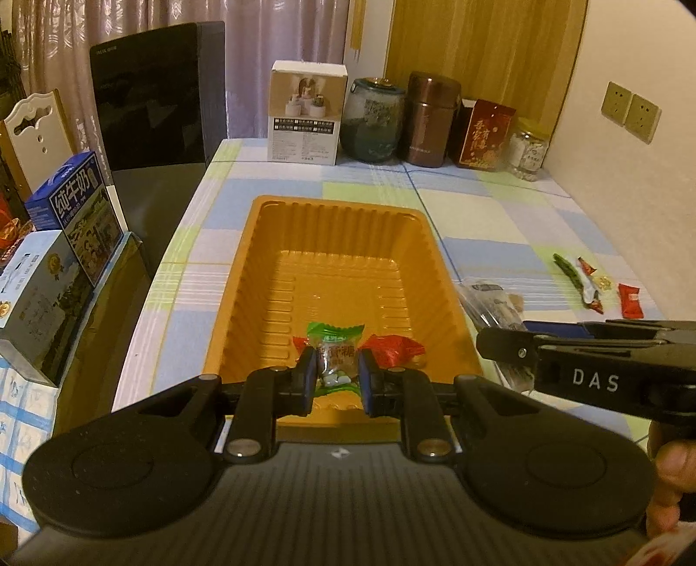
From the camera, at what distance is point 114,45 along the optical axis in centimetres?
48.9

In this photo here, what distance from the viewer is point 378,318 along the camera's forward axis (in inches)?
13.91

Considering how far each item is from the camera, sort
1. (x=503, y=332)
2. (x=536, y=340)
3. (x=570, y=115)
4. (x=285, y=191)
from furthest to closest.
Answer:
(x=570, y=115) > (x=285, y=191) > (x=503, y=332) > (x=536, y=340)

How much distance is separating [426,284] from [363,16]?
0.899m

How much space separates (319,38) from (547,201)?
1181mm

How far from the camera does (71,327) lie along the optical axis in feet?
1.767

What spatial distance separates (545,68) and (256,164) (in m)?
0.746

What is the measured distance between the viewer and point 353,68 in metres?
0.933

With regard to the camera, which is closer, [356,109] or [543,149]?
[356,109]

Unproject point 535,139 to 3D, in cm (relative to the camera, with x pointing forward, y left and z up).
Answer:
(62.1, -46.6, 32.0)

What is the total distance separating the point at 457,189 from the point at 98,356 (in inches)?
36.14

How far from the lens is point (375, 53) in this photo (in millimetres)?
657

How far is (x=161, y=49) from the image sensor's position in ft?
1.751

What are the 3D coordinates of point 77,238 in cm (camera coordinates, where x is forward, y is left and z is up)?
(57.1, 60.9, 8.5)

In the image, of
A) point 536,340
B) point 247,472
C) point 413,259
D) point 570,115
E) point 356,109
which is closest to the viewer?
point 247,472

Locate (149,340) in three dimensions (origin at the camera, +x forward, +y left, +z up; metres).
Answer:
(0.293, 0.197, -0.068)

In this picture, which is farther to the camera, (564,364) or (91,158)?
(91,158)

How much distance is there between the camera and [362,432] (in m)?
0.251

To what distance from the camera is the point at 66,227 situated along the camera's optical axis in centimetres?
52.7

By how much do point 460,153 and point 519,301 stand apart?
41.1cm

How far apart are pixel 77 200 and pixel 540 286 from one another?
94.6cm

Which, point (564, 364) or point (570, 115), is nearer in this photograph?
point (564, 364)

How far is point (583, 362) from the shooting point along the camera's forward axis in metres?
0.095
